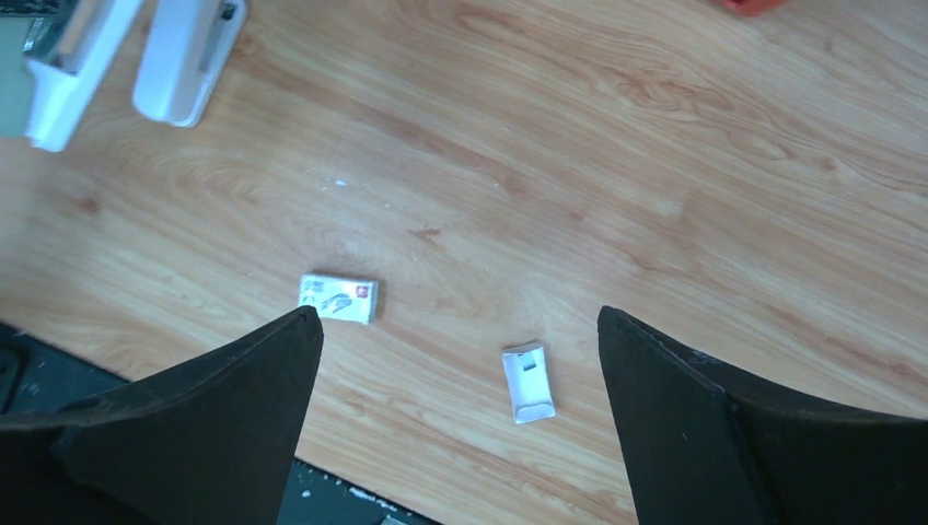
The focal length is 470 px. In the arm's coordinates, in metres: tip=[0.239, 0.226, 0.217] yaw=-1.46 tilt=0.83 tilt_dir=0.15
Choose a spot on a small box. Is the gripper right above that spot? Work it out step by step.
Small box: at (343, 298)
Where the gripper would land: (466, 270)
Error right in the image ≈ -0.089 m
Error up in the image ≈ -0.018 m
Image right, in the arm's axes = (cos(yaw), sin(yaw)) = (cos(-1.46), sin(-1.46)) = (0.111, -0.994)
Image up, in the arm's axes = (-sin(yaw), cos(yaw)) = (0.994, 0.111)
Move = error right · image right + error up · image up = -0.089 · (0.111, -0.994) + (-0.018) · (0.994, 0.111) = (-0.028, 0.086) m
Target = tip + move = (0.239, 0.226) + (-0.028, 0.086) = (0.211, 0.312) m
Length of the move = √((-0.028)² + 0.086²) = 0.090 m
Lined up (within 0.02 m)? 0.090 ≥ 0.02, so no
